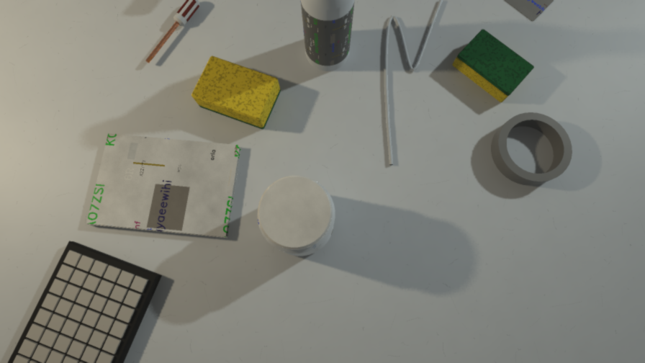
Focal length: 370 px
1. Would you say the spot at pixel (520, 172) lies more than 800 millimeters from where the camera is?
No.
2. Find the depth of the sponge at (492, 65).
Roughly 525 millimeters.
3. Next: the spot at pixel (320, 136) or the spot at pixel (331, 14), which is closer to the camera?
The spot at pixel (331, 14).
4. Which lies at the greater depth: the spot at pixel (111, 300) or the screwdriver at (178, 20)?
The screwdriver at (178, 20).
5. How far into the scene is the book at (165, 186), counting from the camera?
Roughly 508 millimeters.
